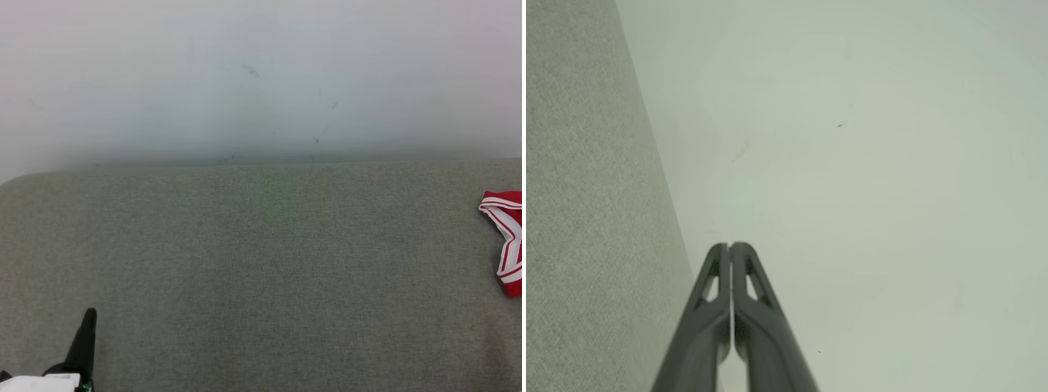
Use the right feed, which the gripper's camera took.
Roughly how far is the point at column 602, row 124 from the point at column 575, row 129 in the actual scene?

roughly 0.036 metres

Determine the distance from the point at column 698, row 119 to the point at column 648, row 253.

roughly 0.295 metres

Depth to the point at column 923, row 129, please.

roughly 0.525 metres

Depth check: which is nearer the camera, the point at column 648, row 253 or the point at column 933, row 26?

the point at column 648, row 253

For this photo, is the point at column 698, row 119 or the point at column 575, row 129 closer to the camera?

the point at column 575, row 129

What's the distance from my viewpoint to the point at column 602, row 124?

roughly 0.234 metres

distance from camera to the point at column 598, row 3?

roughly 0.259 metres

